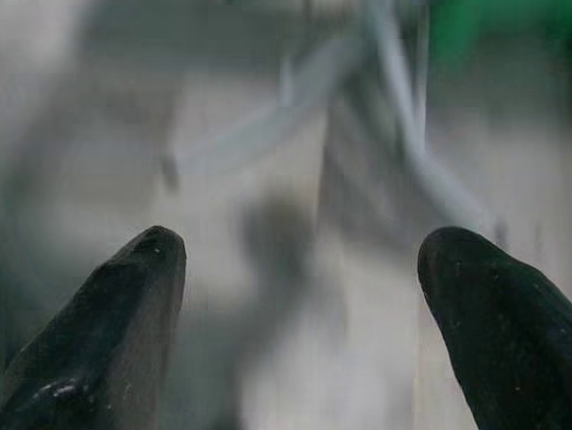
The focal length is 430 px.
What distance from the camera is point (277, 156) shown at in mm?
803

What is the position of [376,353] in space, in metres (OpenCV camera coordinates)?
(0.143, 0.218, 0.681)

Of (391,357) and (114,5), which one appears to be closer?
(391,357)

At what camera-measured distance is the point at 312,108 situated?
2.748 ft

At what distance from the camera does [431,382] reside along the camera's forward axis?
26.25 inches

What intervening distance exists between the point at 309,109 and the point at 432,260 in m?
0.771

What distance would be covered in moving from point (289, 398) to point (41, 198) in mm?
583

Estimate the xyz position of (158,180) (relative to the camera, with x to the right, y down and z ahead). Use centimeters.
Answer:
(-24.0, -6.5, 80.0)

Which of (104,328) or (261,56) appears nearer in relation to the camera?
(104,328)

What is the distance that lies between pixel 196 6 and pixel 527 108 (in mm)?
719

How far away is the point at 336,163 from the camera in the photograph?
2.626 feet

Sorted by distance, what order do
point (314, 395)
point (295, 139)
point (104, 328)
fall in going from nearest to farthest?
1. point (104, 328)
2. point (314, 395)
3. point (295, 139)

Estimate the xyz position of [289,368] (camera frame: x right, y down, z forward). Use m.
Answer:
(0.004, 0.238, 0.669)

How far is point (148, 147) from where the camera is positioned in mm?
823

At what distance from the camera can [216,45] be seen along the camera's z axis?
0.895 m

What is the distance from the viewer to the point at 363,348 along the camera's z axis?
0.682 metres

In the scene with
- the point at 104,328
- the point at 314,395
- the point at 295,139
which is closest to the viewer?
the point at 104,328

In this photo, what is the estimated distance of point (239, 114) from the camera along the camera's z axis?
84.1 centimetres

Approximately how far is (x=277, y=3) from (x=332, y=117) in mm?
305

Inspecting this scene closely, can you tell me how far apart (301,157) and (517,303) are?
2.444 ft

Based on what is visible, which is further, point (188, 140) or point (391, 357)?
point (188, 140)

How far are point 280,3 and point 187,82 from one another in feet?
0.900

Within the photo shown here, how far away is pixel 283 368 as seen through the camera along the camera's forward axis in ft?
2.193
